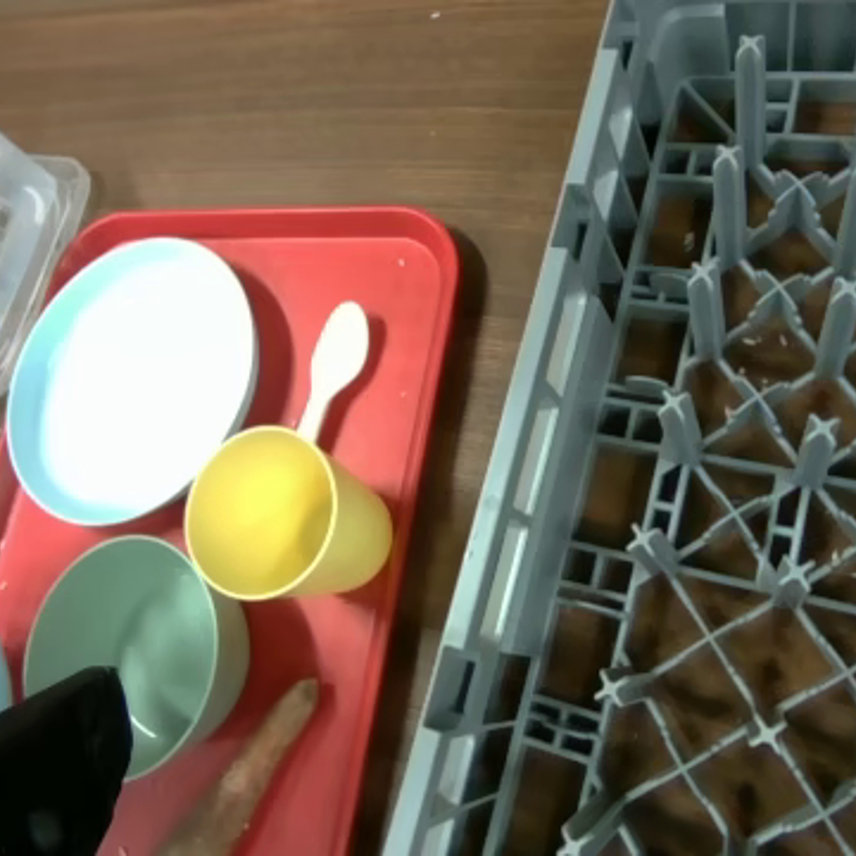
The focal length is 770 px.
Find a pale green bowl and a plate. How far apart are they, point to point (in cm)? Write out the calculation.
Pale green bowl: at (134, 617), depth ≈ 43.2 cm
Plate: at (134, 379), depth ≈ 48.2 cm
Gap across the image ≈ 13.9 cm
Depth gap = 48.2 - 43.2 = 5.0 cm
Straight-line distance = √(gap across the image² + depth gap²) = √(13.9² + 5.0²) = 14.8 cm
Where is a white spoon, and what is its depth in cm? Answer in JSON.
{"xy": [341, 355], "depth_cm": 43.2}
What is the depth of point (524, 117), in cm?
45.1
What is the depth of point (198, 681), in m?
0.407
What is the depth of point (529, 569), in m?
0.323
